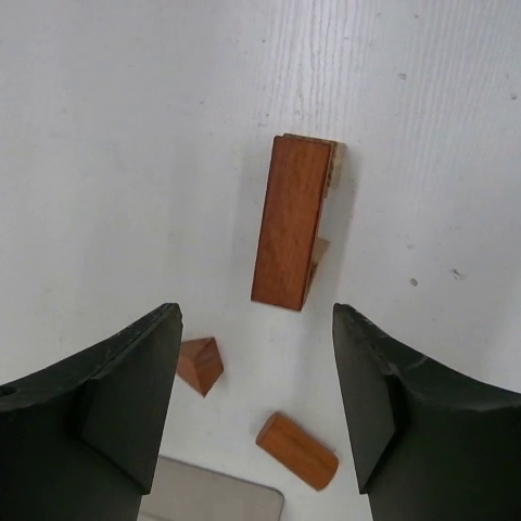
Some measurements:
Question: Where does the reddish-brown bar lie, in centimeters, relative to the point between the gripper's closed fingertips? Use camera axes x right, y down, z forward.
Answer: (1.8, -3.8, 6.7)

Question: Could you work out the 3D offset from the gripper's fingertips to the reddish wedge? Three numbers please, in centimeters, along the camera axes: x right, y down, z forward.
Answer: (-4.4, 5.3, 15.5)

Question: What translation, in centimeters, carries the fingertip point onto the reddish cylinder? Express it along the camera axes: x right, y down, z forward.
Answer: (2.7, 12.0, 16.3)

